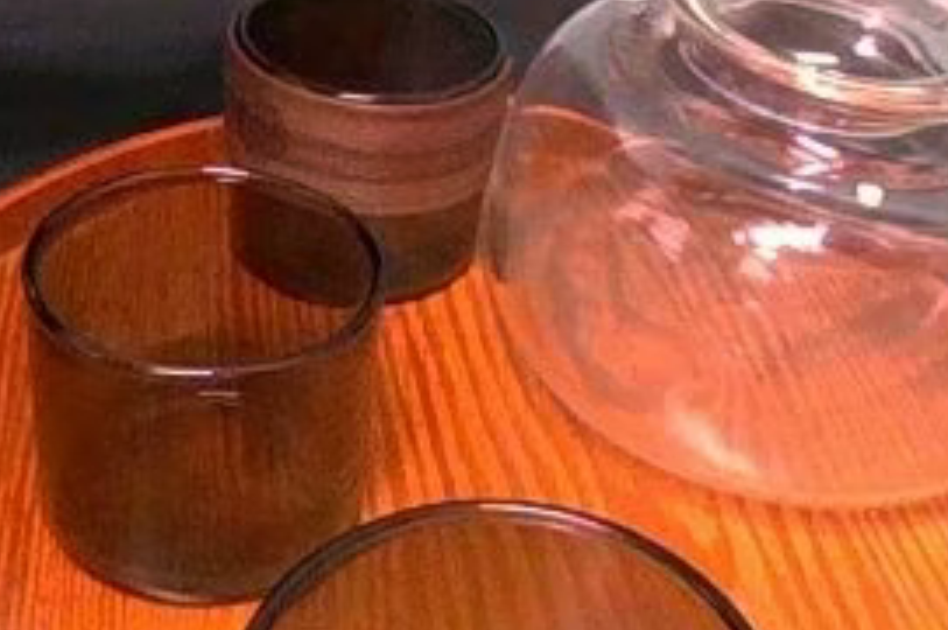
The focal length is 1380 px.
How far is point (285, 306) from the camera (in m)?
0.295
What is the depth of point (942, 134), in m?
0.268
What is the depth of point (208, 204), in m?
0.282
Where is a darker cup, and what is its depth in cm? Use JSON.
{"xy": [204, 390], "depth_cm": 22.9}
